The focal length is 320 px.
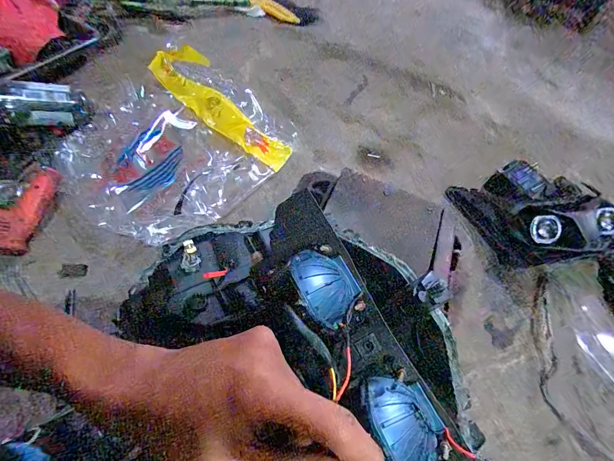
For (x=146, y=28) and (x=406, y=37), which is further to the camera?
(x=406, y=37)

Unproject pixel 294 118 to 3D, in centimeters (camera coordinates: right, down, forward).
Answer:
(-3.4, -31.4, 90.5)

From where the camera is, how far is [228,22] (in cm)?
114.8

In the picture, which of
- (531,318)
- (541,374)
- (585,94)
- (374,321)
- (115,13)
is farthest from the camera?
(585,94)

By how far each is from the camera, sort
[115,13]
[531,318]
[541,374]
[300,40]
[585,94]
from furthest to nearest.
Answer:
[585,94] > [300,40] > [115,13] > [531,318] > [541,374]

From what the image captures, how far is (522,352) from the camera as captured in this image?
0.669 m

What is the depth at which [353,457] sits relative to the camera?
0.162 meters

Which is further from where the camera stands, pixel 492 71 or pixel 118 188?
pixel 492 71

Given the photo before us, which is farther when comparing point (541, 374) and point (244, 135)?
point (244, 135)

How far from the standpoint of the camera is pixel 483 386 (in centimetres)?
62.6

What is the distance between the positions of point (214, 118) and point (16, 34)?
48.4 cm

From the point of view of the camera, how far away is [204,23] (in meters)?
1.144

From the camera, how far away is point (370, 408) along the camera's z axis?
216 mm

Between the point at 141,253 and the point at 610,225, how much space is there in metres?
1.031

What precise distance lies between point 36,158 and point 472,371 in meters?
1.002

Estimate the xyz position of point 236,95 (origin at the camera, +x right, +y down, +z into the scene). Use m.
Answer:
(-0.200, -0.381, 0.913)

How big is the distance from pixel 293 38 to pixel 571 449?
1374 millimetres

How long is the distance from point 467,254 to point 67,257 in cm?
86.8

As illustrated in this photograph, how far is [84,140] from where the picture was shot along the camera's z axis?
29.03 inches

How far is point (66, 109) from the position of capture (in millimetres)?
716

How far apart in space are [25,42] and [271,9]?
73.4 centimetres

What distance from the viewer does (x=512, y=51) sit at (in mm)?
1428

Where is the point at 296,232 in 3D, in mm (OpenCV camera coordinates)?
(-10, 2, 300)
